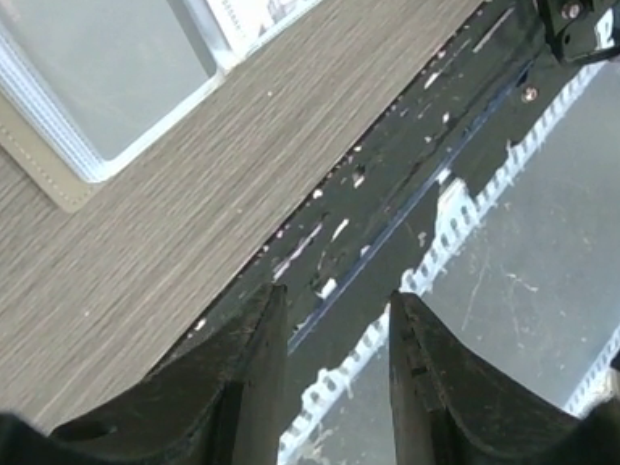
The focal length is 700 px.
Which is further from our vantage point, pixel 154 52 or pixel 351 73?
pixel 351 73

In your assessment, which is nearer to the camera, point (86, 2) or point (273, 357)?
point (273, 357)

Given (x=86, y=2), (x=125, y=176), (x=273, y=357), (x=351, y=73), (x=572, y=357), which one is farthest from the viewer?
(x=572, y=357)

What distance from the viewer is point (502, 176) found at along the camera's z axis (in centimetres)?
44.4

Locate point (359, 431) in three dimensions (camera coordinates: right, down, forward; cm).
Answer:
(3.2, 12.6, 44.4)

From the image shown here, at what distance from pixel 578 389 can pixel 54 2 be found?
65.0 cm

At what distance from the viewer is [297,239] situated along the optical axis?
1.123 ft

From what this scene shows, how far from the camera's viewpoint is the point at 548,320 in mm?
586

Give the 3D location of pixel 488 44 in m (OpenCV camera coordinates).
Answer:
(0.101, -0.106, 0.385)

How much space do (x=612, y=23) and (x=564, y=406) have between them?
40.0 cm

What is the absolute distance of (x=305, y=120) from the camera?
31.6cm

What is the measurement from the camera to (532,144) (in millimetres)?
453

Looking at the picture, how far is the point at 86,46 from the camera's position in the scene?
22.1 centimetres

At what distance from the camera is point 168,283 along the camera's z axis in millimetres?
300

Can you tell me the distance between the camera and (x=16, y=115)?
0.735ft

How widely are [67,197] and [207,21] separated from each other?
7.9cm

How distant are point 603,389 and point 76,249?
668 millimetres

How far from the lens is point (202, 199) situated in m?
0.29

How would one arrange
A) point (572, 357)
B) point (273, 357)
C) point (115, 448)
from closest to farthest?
1. point (115, 448)
2. point (273, 357)
3. point (572, 357)

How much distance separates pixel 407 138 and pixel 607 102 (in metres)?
0.23

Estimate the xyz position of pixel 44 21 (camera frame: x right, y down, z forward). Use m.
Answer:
(-0.079, -0.063, 0.210)

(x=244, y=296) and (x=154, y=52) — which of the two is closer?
(x=154, y=52)

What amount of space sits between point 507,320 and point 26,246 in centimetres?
38.1
